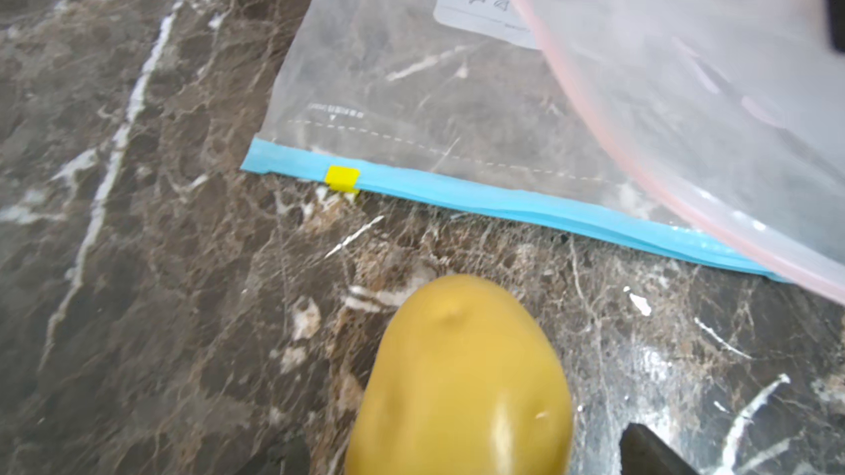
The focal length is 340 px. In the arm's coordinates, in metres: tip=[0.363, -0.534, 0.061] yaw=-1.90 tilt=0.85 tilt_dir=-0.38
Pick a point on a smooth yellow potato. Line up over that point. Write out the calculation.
Smooth yellow potato: pixel (458, 451)
Where the gripper would land: (466, 439)
Gap right in the image ~ -0.003 m
Gap up in the image ~ -0.002 m
Image right, in the arm's axes = (cos(yaw), sin(yaw)) = (cos(-1.90), sin(-1.90)) = (-0.323, -0.946)
Image up, in the arm's axes = (-sin(yaw), cos(yaw)) = (0.946, -0.323)
Move = gap right * image right + gap up * image up = -0.003 * (-0.323, -0.946) + (-0.002) * (0.946, -0.323) = (-0.001, 0.003) m
New position = tip + move = (0.363, -0.534) + (-0.001, 0.003) = (0.362, -0.531) m
Distance to move = sqrt((-0.001)**2 + 0.003**2) = 0.003 m
Lined up already (within 0.02 m)? 0.003 < 0.02, so yes
